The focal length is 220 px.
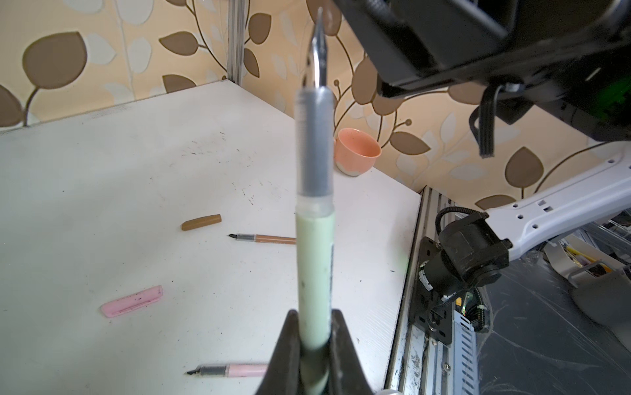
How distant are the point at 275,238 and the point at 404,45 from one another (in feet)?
1.09

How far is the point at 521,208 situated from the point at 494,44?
338 mm

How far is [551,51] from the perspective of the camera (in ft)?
0.23

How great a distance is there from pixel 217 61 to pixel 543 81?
80.3cm

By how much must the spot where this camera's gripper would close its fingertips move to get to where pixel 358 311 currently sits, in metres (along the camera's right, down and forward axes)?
(0.069, 0.117, 0.252)

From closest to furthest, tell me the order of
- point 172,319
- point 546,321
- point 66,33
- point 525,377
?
1. point 172,319
2. point 525,377
3. point 66,33
4. point 546,321

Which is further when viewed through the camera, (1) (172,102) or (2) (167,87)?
(2) (167,87)

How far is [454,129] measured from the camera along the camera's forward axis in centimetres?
56.1

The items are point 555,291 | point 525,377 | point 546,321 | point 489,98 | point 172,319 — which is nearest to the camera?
point 489,98

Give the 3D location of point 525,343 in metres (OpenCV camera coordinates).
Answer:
(0.378, 0.245, 0.393)

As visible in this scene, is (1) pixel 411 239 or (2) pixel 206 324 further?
(1) pixel 411 239

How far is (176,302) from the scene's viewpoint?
284 millimetres

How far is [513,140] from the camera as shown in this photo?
517mm

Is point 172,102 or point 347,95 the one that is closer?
point 172,102

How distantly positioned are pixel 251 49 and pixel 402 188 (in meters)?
0.63

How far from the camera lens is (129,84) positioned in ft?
1.71

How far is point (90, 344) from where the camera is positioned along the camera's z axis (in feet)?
0.78

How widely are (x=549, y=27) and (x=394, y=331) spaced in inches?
14.64

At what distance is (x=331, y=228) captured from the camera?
64mm

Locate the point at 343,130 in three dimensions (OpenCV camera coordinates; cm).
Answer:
(7.2, -15.6, 55.6)

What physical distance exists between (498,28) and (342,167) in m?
0.48

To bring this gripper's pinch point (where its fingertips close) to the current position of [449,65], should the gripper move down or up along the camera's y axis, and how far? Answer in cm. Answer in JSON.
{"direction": "up", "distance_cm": 9.9}

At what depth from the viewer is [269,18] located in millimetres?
645

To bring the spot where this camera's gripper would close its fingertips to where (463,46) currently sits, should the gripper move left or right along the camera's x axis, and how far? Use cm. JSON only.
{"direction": "right", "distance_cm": 5.3}

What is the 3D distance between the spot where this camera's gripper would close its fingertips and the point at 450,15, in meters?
0.12

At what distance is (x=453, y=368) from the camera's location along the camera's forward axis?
0.33 metres

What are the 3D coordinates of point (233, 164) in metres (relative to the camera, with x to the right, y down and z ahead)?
(-0.176, -0.065, 0.475)
